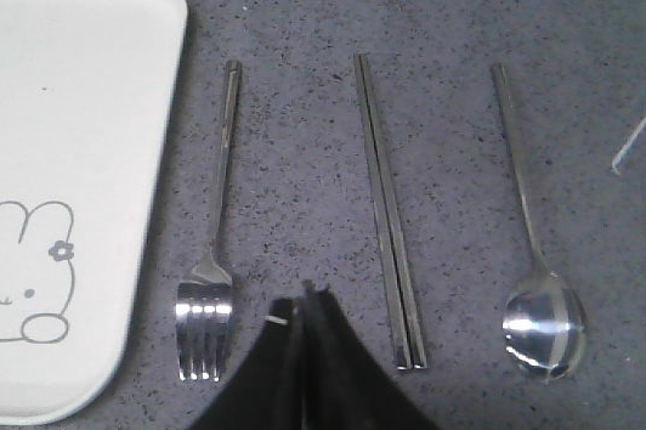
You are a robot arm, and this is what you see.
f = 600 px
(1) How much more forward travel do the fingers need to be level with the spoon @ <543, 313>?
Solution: I'd say 5.4 in.
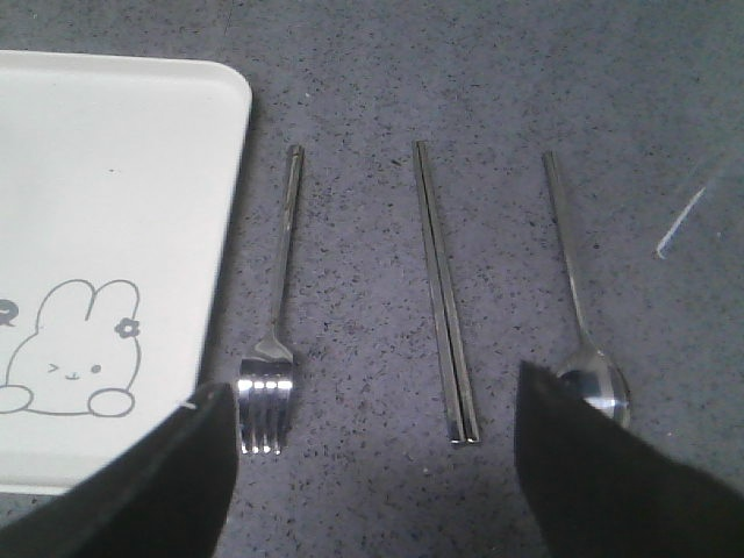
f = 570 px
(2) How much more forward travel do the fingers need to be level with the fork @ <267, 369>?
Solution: I'd say 5.6 in.
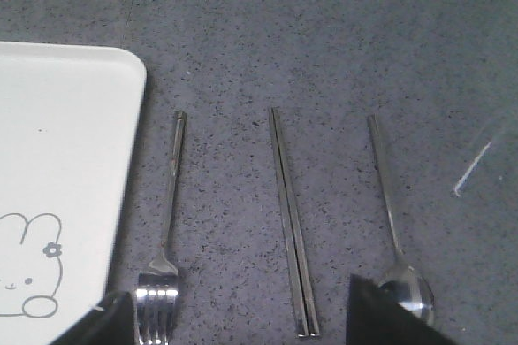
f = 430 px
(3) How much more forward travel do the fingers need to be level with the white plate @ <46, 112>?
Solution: I'd say 9.9 in.
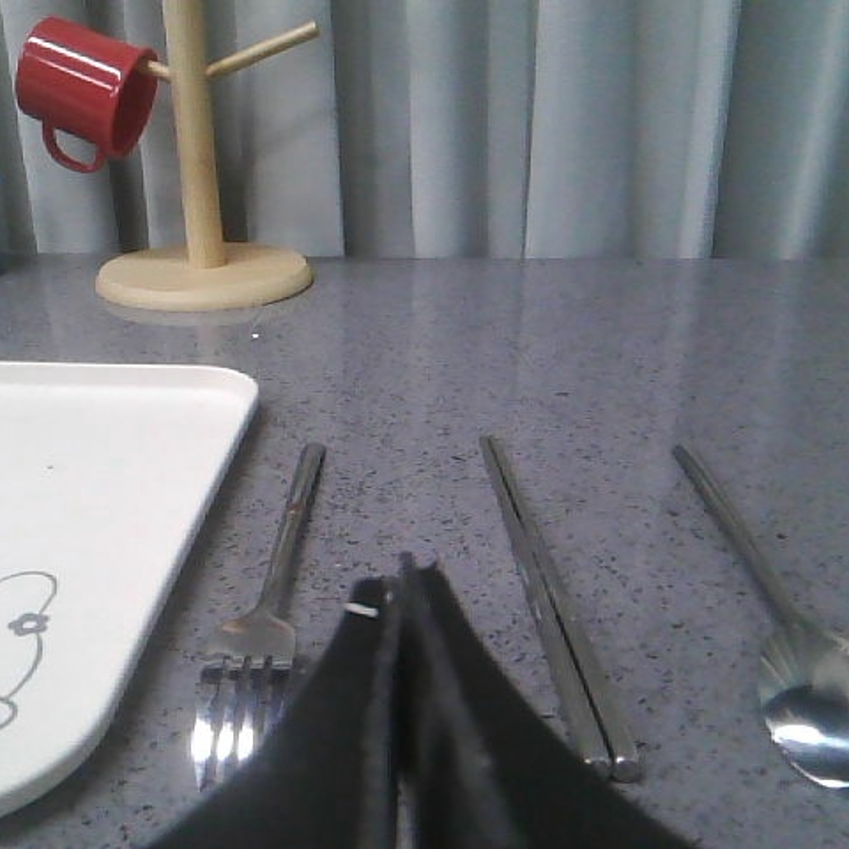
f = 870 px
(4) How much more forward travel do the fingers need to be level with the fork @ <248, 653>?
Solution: I'd say 4.1 in.
